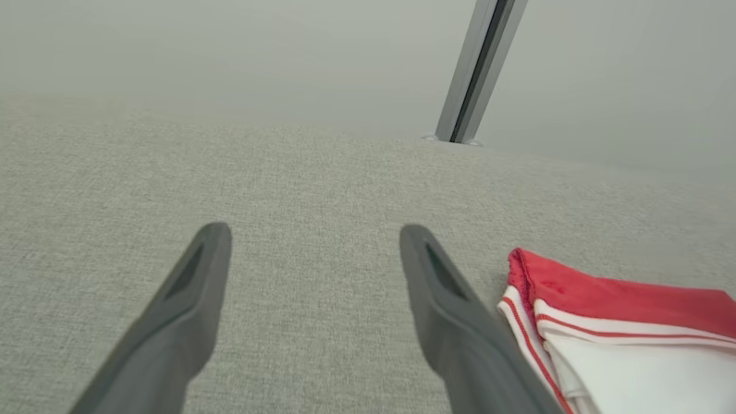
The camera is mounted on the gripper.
### Please tell me the depth of the surface at (x=484, y=178) as seen from the camera.
A) 391mm B) 781mm C) 3104mm D) 1556mm
A

### Compute the norm of the vector from the surface at (x=341, y=140) to the surface at (x=498, y=390).
A) 205mm B) 359mm C) 631mm
B

### Let me know the depth of the surface at (x=81, y=83).
A) 682mm B) 338mm
A

### What's the depth of the surface at (x=171, y=76) in this frame?
A) 1252mm B) 687mm
B

### If you stretched a string from the surface at (x=127, y=251) straight to the surface at (x=484, y=178), how long would it be?
A) 563mm B) 280mm
B

### Which of the two, the surface at (x=685, y=219) or the surface at (x=498, y=390), is further from the camera?
A) the surface at (x=498, y=390) B) the surface at (x=685, y=219)
B

### Depth estimate for the surface at (x=127, y=251), please.
A) 67mm B) 456mm C) 126mm D) 240mm
D

